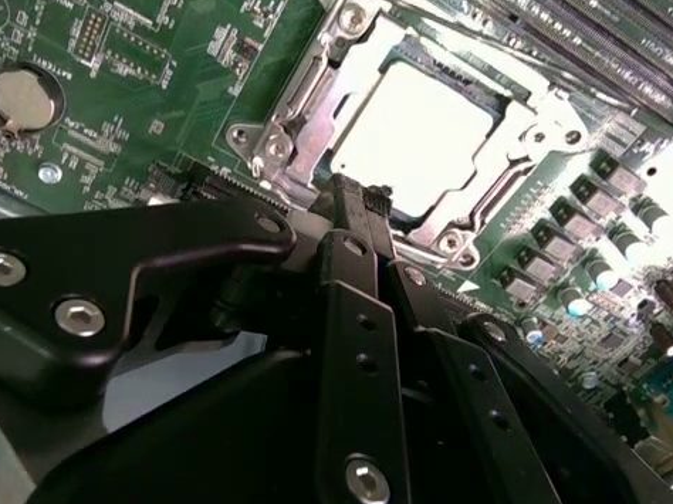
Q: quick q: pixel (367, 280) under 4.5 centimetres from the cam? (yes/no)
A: no
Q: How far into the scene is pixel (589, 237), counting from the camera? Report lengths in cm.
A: about 20.6 centimetres
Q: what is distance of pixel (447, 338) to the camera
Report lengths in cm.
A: about 10.2 centimetres
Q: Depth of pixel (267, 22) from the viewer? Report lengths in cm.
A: about 16.6 centimetres
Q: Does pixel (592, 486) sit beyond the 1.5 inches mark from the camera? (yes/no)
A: yes
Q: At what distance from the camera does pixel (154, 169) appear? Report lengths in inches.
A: about 7.5 inches
